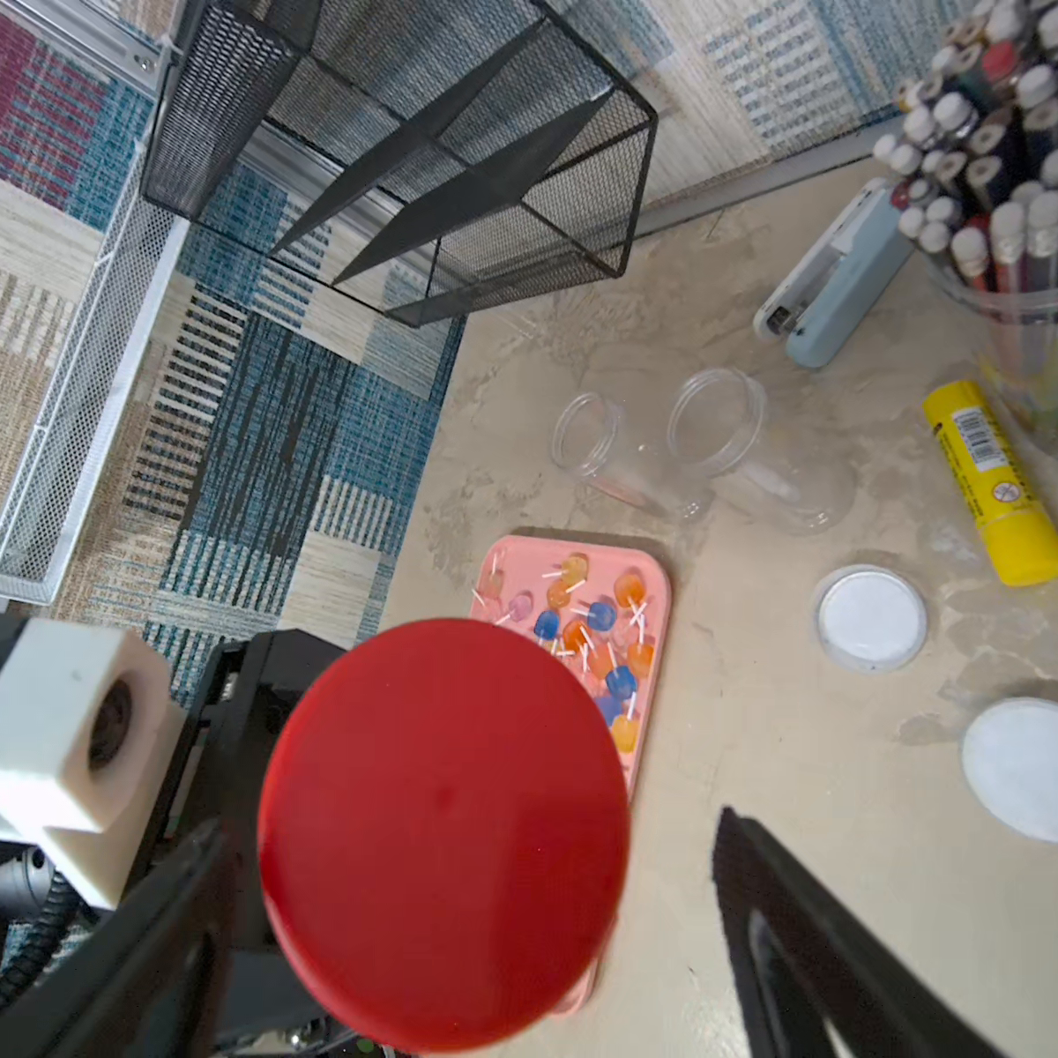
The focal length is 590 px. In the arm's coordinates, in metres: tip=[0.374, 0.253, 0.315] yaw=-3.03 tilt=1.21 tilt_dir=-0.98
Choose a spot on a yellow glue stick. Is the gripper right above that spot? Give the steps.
Yellow glue stick: at (1020, 538)
Spot straight below the gripper: (481, 862)
Gap right in the image ~ 0.057 m
Gap up in the image ~ 0.127 m
Image right, in the arm's axes = (cos(yaw), sin(yaw)) = (cos(-3.03), sin(-3.03)) = (-0.994, -0.111)
Image up, in the arm's axes = (-sin(yaw), cos(yaw)) = (0.111, -0.994)
Move = gap right * image right + gap up * image up = 0.057 * (-0.994, -0.111) + 0.127 * (0.111, -0.994) = (-0.043, -0.133) m
Target = tip + move = (0.374, 0.253) + (-0.043, -0.133) = (0.331, 0.120) m
Length of the move = sqrt((-0.043)**2 + (-0.133)**2) = 0.140 m
Lined up (within 0.02 m)? 0.140 >= 0.02, so no
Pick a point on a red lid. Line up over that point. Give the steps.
Red lid: at (444, 806)
Spot straight below the gripper: (481, 862)
Gap right in the image ~ -0.002 m
Gap up in the image ~ 0.007 m
Image right, in the arm's axes = (cos(yaw), sin(yaw)) = (cos(-3.03), sin(-3.03)) = (-0.994, -0.111)
Image up, in the arm's axes = (-sin(yaw), cos(yaw)) = (0.111, -0.994)
Move = gap right * image right + gap up * image up = -0.002 * (-0.994, -0.111) + 0.007 * (0.111, -0.994) = (0.003, -0.007) m
Target = tip + move = (0.374, 0.253) + (0.003, -0.007) = (0.377, 0.246) m
Length of the move = sqrt(0.003**2 + (-0.007)**2) = 0.008 m
Lined up already (within 0.02 m)? 0.008 < 0.02, so yes
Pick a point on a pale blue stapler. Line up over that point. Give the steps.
Pale blue stapler: at (832, 288)
Spot straight below the gripper: (481, 862)
Gap right in the image ~ 0.027 m
Gap up in the image ~ 0.299 m
Image right, in the arm's axes = (cos(yaw), sin(yaw)) = (cos(-3.03), sin(-3.03)) = (-0.994, -0.111)
Image up, in the arm's axes = (-sin(yaw), cos(yaw)) = (0.111, -0.994)
Move = gap right * image right + gap up * image up = 0.027 * (-0.994, -0.111) + 0.299 * (0.111, -0.994) = (0.006, -0.300) m
Target = tip + move = (0.374, 0.253) + (0.006, -0.300) = (0.380, -0.047) m
Length of the move = sqrt(0.006**2 + (-0.300)**2) = 0.300 m
Lined up already (within 0.02 m)? 0.300 >= 0.02, so no
